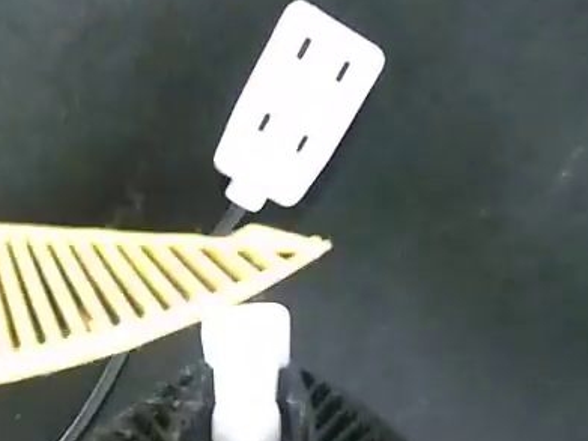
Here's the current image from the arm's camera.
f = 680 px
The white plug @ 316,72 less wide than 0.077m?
yes
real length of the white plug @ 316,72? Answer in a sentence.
A ruler laid along the white plug @ 316,72 would read about 0.060m.
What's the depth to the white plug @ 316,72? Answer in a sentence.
The camera sees the white plug @ 316,72 at a depth of 0.200m.
